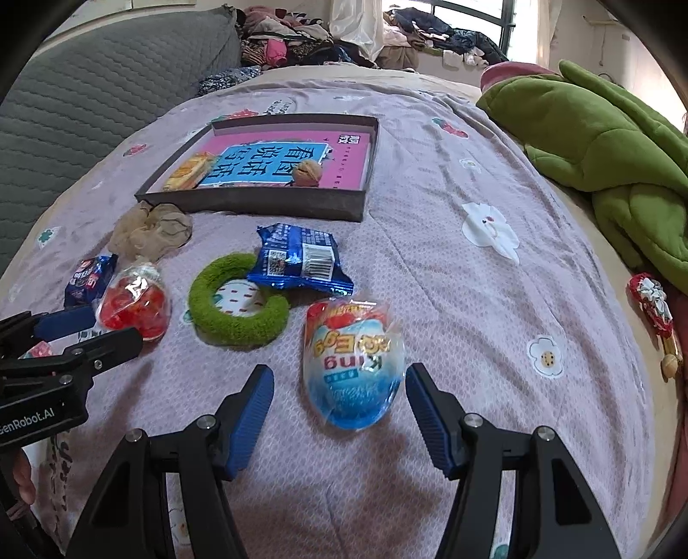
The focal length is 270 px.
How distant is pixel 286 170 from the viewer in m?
0.294

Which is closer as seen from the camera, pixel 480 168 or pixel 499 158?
pixel 480 168

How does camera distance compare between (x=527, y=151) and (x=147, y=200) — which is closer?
(x=147, y=200)

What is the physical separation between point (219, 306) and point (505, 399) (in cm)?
20.4

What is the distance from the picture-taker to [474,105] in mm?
486

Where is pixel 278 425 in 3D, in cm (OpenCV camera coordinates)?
(-3.5, 6.9, 13.1)

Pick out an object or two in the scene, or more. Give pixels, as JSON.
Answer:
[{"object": "crumpled green blanket", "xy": [602, 146]}]

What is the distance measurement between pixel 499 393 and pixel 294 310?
5.77 inches

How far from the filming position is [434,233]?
0.230 m

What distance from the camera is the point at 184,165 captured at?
275 mm

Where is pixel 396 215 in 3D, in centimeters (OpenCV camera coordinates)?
(5.3, -8.4, 24.6)

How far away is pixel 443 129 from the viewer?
0.383 m

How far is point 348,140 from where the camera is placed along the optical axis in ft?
1.109

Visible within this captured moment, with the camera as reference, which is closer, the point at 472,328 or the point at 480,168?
the point at 472,328

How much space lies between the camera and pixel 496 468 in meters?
0.053

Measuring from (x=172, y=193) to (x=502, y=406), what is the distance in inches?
14.31

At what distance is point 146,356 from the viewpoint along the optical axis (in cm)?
14.7

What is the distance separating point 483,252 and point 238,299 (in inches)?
8.31
